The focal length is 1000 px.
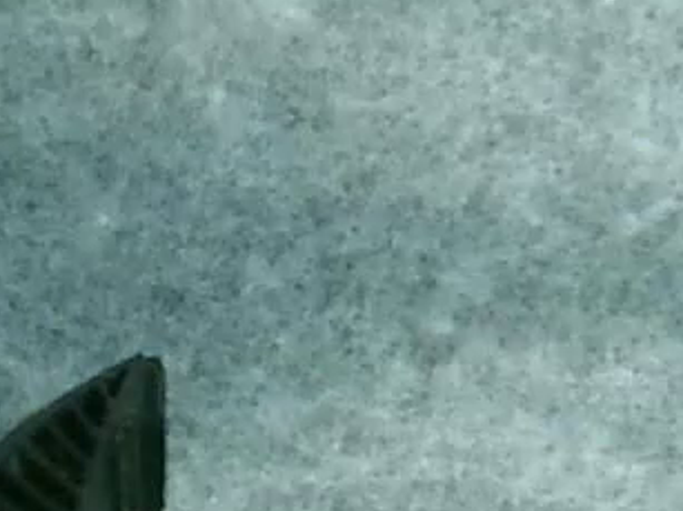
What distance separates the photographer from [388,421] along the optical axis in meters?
0.143

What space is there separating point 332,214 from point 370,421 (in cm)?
2.9

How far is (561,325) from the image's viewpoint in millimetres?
145

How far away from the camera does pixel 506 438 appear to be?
14.4 centimetres

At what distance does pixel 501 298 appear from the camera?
0.472 ft

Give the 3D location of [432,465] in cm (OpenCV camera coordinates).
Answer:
(1.2, 2.9, 14.3)

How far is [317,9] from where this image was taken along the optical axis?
5.54 inches

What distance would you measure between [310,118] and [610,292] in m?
0.048

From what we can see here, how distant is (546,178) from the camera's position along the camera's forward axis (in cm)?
14.4

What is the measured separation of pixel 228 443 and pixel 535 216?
0.053 metres

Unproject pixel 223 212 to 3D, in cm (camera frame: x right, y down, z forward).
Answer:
(-1.7, -0.6, 14.0)

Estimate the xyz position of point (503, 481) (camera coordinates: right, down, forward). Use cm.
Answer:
(2.2, 3.1, 14.4)

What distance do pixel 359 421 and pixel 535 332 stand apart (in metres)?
0.028

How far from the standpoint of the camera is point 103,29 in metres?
0.138

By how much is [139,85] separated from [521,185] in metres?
0.056

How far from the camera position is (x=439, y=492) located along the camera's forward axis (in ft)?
0.471

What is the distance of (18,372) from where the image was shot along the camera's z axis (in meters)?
0.138
